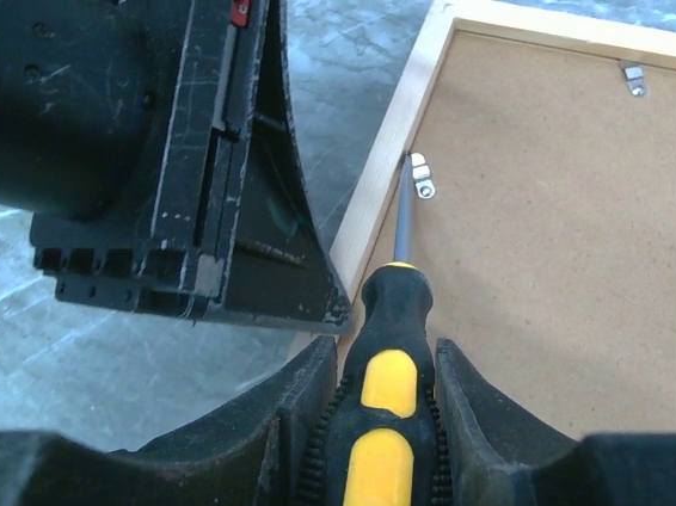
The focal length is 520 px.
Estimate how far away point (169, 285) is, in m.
0.12
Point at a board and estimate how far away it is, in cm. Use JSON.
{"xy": [657, 251], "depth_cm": 21.7}
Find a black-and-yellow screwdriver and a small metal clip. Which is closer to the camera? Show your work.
Black-and-yellow screwdriver: at (372, 495), depth ≈ 8.9 cm
Small metal clip: at (422, 170), depth ≈ 23.8 cm
Compare the depths: 8.9 < 23.8
Closer: black-and-yellow screwdriver
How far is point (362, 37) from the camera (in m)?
0.28
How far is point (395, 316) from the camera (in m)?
0.12
